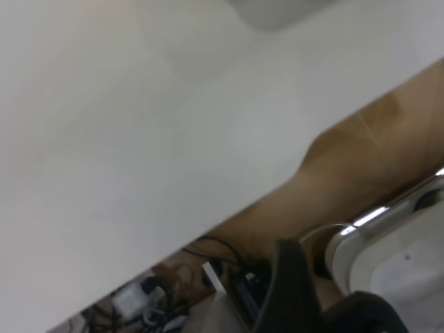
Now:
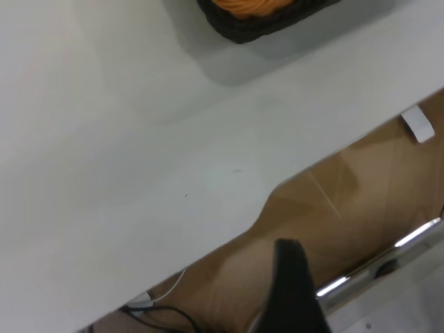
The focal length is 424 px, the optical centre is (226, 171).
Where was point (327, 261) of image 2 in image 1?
[365, 191]
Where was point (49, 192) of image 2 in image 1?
[94, 149]
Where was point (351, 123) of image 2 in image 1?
[397, 63]
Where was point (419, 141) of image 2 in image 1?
out of view
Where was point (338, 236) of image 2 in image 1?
[377, 165]
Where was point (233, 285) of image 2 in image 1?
[271, 216]
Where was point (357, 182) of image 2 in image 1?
[399, 108]
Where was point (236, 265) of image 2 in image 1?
[274, 197]
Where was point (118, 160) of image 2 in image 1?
[156, 115]
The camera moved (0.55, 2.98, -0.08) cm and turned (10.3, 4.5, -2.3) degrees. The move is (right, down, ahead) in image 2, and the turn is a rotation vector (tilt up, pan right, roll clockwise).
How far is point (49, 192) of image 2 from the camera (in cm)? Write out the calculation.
Same point in image 1: (94, 149)
Lens distortion: small
Corrected for the turn = (94, 149) rotated by (-10.3, -4.5, 2.3) degrees = (55, 220)
Parallax in y = 220 - 192 = 28 px
Pixels from centre = 220 - 171 = 49 px
Depth = (focal length × move down - pixels from centre × move ahead) / parallax = (424 × 2.98 - 49 × (-0.08)) / 28 = (1263.52 - (-3.92)) / 28 = 1267.44 / 28 = 45.3 cm
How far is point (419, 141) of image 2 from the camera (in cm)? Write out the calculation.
Same point in image 1: out of view, so can't triangulate
Depth ≈ 127.0 cm
